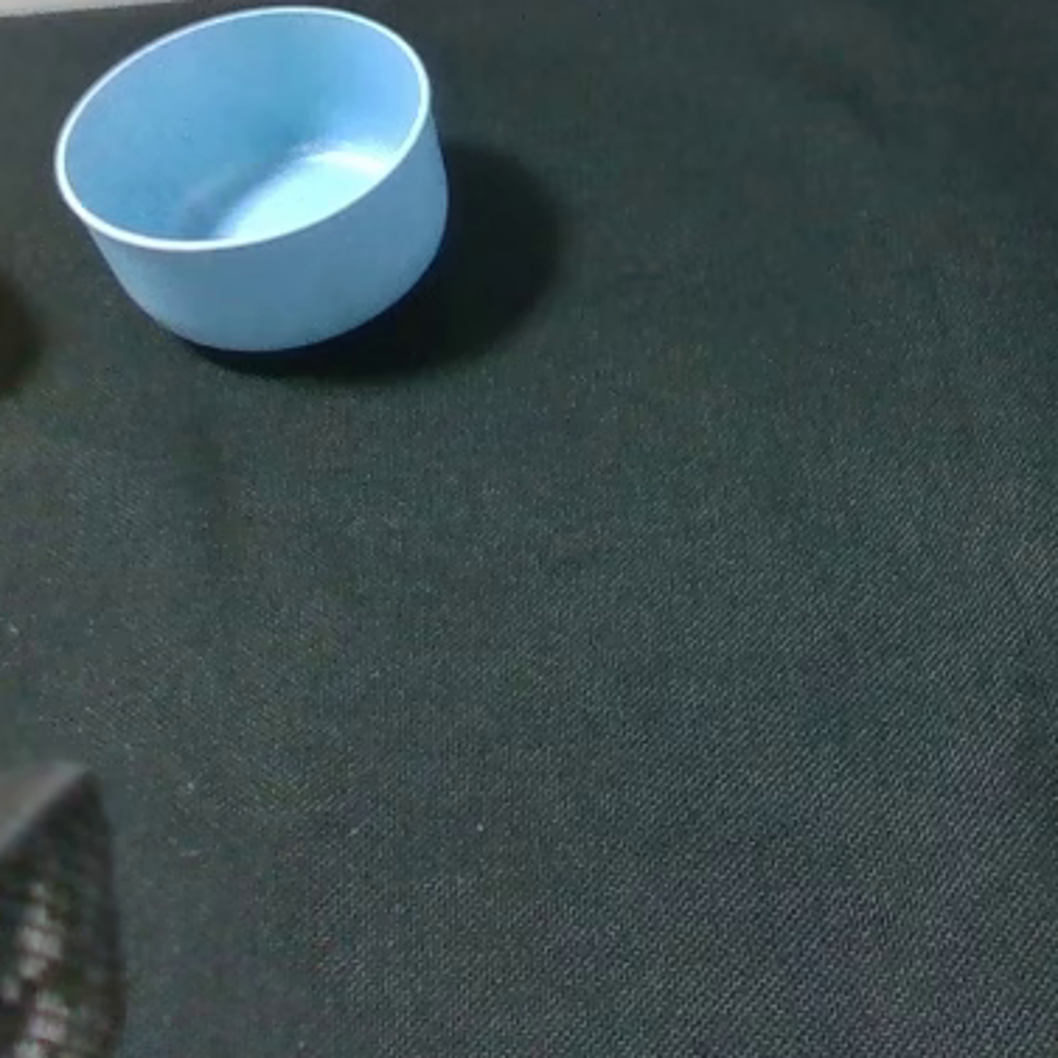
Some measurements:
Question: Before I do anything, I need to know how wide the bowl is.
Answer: 99 mm

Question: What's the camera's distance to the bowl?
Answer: 478 mm

